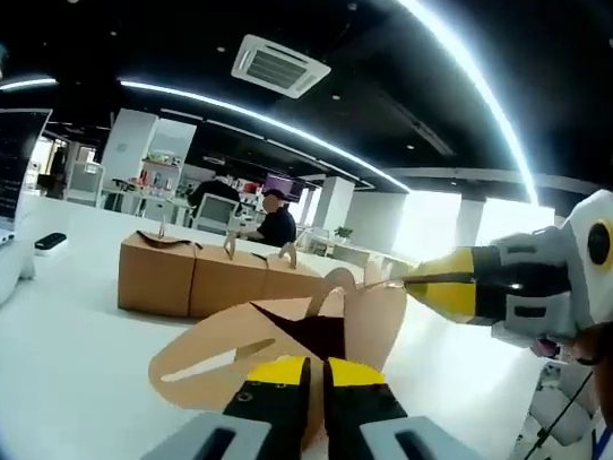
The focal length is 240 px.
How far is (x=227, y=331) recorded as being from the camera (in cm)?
13.0

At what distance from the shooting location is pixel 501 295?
0.106 metres

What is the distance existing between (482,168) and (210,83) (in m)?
4.350

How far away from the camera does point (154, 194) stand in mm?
2826

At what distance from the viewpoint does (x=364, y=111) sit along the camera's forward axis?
2.888 metres

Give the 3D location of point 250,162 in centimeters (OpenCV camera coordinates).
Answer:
(-132.2, -162.1, 541.1)

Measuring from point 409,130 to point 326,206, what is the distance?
253.0 cm

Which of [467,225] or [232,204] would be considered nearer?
[232,204]

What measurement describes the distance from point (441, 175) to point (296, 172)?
3.250m

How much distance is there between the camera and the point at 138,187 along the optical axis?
8.691ft

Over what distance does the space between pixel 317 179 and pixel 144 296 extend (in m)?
5.457

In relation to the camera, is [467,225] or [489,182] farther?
[467,225]

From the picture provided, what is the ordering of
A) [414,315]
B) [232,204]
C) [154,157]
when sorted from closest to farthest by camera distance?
1. [414,315]
2. [232,204]
3. [154,157]

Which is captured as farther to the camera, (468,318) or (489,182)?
(489,182)

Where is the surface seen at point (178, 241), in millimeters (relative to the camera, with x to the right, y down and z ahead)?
(-165, 12, 275)

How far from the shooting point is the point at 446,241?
394.5 centimetres

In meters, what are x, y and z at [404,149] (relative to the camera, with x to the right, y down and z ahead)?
(1.626, -1.373, 3.619)

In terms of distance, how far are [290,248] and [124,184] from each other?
3445 mm

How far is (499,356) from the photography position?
0.348 metres

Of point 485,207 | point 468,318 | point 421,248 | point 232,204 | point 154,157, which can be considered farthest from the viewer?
point 421,248

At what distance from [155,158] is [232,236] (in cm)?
364.5

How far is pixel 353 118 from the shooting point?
314.9 cm

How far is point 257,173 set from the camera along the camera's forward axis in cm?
576.4
